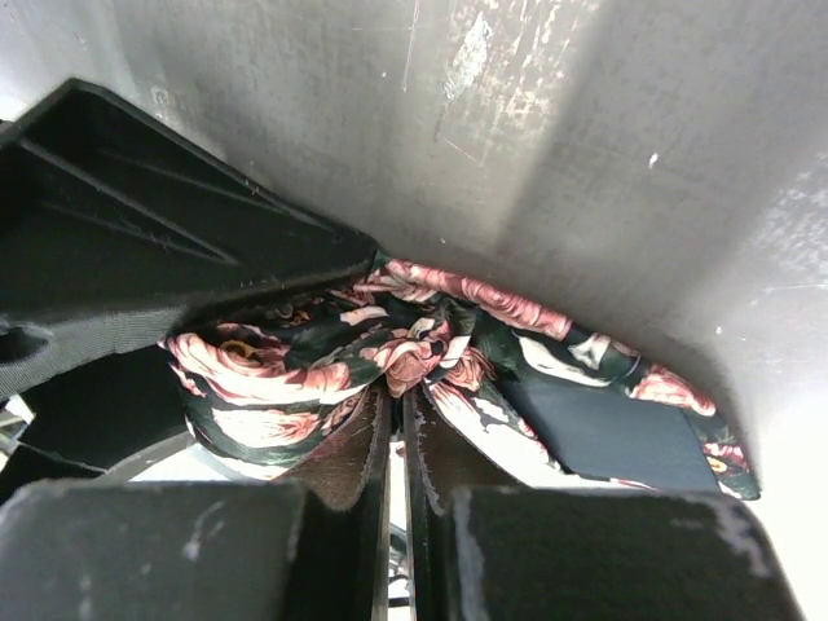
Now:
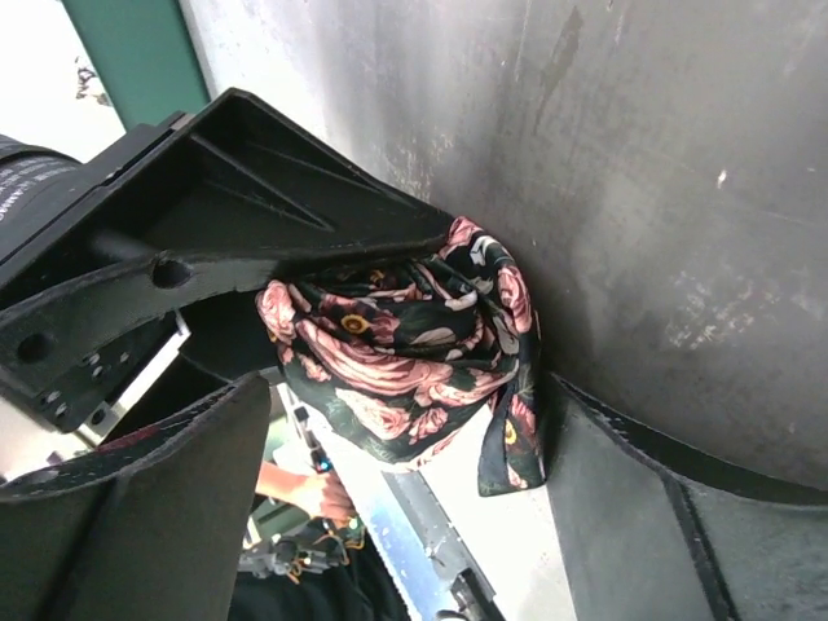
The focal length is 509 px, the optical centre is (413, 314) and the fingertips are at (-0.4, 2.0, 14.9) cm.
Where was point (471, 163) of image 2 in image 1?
[346, 178]
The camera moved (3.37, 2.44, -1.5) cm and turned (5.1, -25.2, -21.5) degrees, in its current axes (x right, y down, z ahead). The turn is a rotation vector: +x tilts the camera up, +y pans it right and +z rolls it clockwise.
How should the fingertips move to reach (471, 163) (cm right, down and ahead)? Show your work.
Same point in image 1: (346, 178)
Lens distortion: small
Corrected for the turn = (346, 178) rotated by (-5.1, 25.2, 21.5) degrees = (619, 246)
Disparity in x = 619 - 471 = 148 px
Pixels from centre = 619 - 413 = 206 px
Depth = (focal length * move right - pixels from centre * move ahead) / disparity = (509 * 3.37 - 206 * (-1.5)) / 148 = (1715.33 - (-309)) / 148 = 2024.33 / 148 = 13.7 cm
Right of the camera = (x - centre x) * depth / focal length = (471 - 413) * 13.7 / 509 = 1.6 cm
Down from the camera = (y - centre y) * depth / focal length = (163 - 314) * 13.7 / 509 = -4.1 cm
From the fingertips = (right, down, depth) - fingertips = (1.6, -4.1, 13.7) - (-0.4, 2.0, 14.9) = (2.0, -6.1, -1.2) cm
Between the fingers? no
